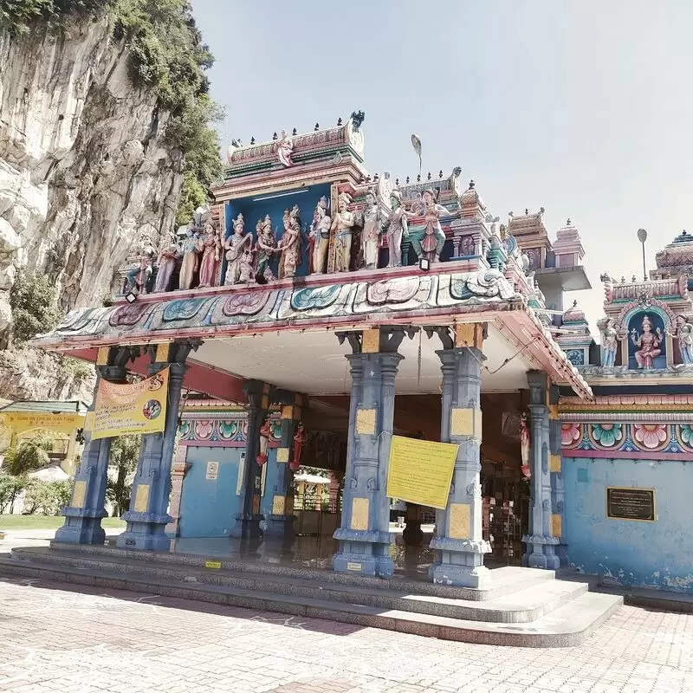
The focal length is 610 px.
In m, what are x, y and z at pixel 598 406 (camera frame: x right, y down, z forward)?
(5.12, 1.22, 12.45)

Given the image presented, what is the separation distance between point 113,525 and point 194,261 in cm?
1288

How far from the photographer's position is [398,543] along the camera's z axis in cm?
1597

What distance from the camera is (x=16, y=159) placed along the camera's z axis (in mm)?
26953

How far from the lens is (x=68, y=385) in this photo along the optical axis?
31.3 meters

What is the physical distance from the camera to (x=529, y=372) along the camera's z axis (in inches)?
475

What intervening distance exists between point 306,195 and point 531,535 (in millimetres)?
7606

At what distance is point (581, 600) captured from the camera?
9234 mm

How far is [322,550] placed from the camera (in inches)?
481

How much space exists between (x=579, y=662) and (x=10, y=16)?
29.9 m

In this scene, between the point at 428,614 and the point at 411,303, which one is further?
the point at 411,303

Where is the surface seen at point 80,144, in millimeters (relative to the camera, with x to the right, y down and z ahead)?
(-13399, -10208, 30891)

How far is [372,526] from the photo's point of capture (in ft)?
27.7

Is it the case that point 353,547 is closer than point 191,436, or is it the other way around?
point 353,547

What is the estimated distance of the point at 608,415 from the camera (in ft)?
40.6

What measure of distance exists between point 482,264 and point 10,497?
2154cm

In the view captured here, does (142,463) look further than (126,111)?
No

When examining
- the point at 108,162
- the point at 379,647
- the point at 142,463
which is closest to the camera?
the point at 379,647

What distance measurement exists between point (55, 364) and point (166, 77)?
55.2ft

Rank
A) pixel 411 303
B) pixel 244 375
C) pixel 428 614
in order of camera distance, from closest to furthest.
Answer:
pixel 428 614 → pixel 411 303 → pixel 244 375

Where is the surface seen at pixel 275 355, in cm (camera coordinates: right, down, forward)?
(-141, 18, 1219)

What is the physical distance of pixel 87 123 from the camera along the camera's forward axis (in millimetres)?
30938

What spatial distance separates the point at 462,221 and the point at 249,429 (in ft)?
25.7
